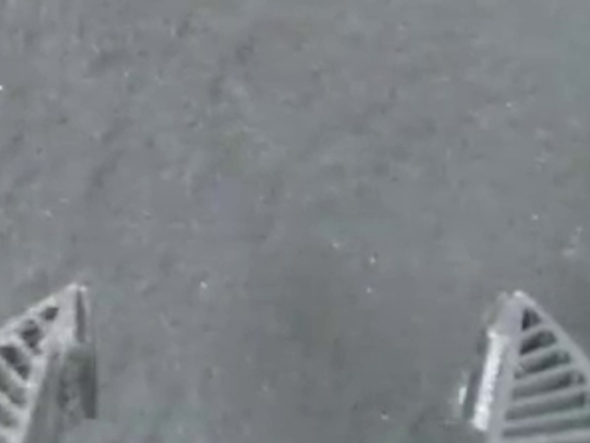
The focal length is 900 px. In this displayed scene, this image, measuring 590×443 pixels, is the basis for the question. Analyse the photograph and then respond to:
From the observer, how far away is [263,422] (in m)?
0.17

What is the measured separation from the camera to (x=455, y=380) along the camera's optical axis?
0.568 feet

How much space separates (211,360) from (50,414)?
6.2 centimetres

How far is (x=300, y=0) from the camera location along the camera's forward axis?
0.20 m

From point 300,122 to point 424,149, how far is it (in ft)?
0.08

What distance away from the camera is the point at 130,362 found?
0.556 ft

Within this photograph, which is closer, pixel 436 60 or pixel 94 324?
pixel 94 324

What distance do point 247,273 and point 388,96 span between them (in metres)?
0.05

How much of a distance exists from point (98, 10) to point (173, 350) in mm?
76

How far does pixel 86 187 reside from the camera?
17.9cm

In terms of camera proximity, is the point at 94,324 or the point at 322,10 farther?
the point at 322,10

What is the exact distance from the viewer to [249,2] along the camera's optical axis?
0.20 m

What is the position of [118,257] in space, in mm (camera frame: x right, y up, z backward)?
(-35, -7, -176)

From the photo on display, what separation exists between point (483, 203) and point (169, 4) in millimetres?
78

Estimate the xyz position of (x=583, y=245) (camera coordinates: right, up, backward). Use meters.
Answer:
(0.055, -0.004, -0.183)

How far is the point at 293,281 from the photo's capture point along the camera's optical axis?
0.580ft

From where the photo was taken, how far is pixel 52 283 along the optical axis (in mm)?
173

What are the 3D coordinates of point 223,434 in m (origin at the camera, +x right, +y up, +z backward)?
(-0.013, -0.039, -0.167)

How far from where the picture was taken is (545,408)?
0.361ft

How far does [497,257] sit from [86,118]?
0.09 m
